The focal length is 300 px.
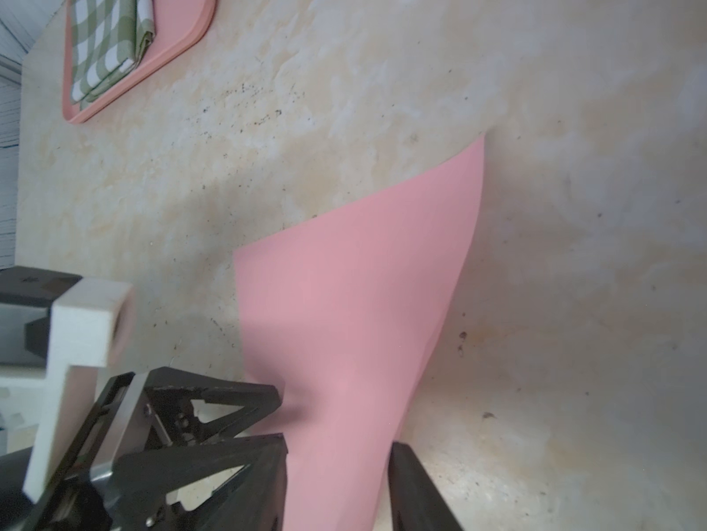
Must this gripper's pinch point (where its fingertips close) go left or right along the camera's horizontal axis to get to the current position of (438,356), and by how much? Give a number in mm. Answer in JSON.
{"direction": "right", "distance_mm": 48}

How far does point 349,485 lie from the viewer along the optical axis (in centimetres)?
17.0

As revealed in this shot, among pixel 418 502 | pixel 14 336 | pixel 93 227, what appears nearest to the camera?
pixel 418 502

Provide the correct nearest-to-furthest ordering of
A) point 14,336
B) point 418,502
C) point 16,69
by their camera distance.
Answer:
point 418,502 → point 14,336 → point 16,69

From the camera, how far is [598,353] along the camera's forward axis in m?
0.13

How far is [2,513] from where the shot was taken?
115 mm

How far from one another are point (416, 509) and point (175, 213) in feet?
0.96

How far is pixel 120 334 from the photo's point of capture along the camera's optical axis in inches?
5.00

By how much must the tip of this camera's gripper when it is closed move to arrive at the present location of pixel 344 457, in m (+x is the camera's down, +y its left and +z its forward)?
(0.052, 0.001, 0.081)

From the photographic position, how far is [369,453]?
0.17 m

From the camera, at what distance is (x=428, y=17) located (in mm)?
177

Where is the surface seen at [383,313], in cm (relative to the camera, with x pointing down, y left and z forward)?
(2.6, -1.7, 17.1)

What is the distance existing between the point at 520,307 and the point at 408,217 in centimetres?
7.0

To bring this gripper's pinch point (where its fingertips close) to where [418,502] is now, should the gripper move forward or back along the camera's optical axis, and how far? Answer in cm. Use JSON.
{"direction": "back", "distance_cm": 2.7}

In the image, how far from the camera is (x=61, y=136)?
0.42 m

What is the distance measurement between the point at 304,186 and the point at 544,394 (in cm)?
17.3

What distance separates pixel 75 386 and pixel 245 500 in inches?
4.22

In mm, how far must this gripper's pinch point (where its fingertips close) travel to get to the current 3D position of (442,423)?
79

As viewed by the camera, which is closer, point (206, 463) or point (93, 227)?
point (206, 463)

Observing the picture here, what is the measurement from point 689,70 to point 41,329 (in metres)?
0.26

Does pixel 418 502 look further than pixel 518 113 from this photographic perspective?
No

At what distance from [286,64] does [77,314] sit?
7.98 inches

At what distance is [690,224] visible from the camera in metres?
0.12

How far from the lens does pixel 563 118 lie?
0.466 ft

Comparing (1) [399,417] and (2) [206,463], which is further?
(1) [399,417]

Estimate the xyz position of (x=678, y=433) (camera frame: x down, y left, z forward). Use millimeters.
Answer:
(59, -122, 114)

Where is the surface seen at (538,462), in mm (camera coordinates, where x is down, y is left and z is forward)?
(82, -82, 132)
